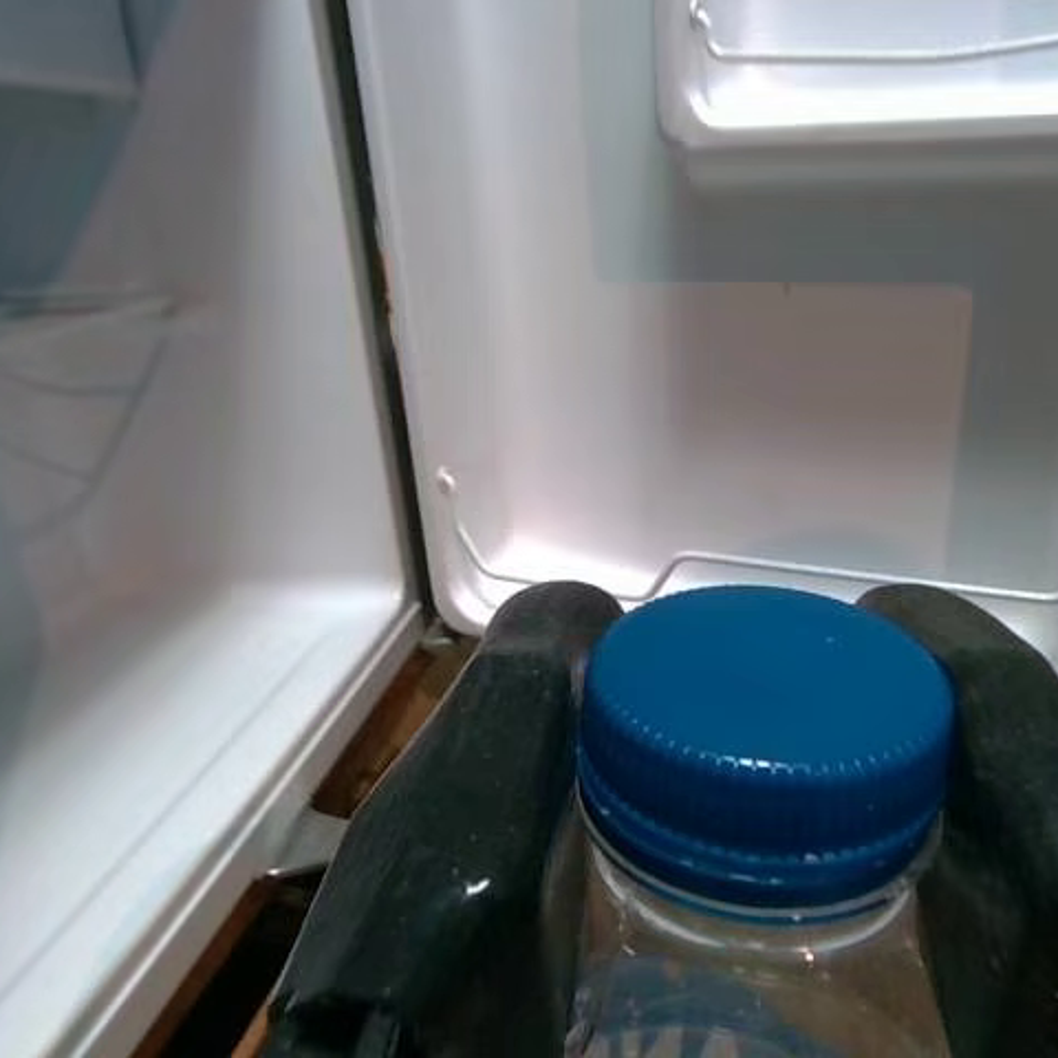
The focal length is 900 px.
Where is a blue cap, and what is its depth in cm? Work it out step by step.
Location: (770, 726)
Endpoints: (579, 728), (946, 766)
Apparent span = √((946 - 579)² + (766 - 728)²) = 369 px
Physical span ≈ 2.7 cm
Distance = focal length · physical span / apparent span = 900 · 2.7 / 369 = 6.6 cm
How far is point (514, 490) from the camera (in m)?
0.512
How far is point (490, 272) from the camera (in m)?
0.459
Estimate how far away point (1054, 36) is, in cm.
34.2
